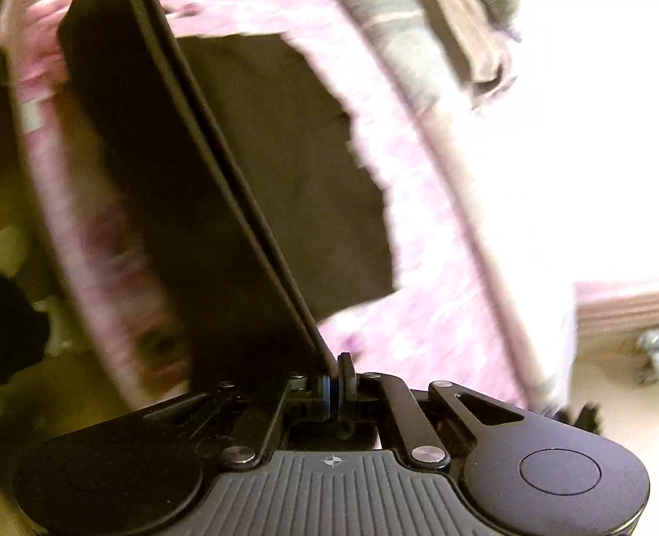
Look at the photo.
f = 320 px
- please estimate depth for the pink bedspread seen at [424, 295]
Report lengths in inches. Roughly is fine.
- Its depth is about 22 inches.
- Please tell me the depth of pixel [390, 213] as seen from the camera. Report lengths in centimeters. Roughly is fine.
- 54 centimeters, roughly.
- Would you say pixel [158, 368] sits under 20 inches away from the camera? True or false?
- True
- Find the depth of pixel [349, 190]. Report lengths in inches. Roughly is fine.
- 19 inches, roughly.
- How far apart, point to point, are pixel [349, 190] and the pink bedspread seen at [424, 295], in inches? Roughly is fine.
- It's about 9 inches.
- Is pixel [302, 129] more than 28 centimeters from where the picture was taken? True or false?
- True
